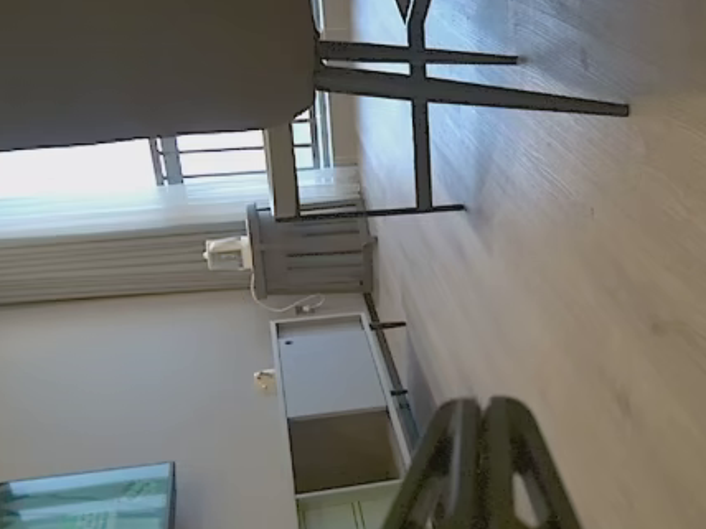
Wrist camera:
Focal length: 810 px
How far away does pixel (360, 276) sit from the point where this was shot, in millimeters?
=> 3979 millimeters
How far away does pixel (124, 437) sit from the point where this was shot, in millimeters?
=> 3126 millimeters
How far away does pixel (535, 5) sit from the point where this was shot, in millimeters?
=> 1441 millimeters
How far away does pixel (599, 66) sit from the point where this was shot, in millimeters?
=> 1181 millimeters
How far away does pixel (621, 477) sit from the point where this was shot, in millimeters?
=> 1207 millimeters
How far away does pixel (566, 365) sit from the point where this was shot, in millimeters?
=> 1435 millimeters
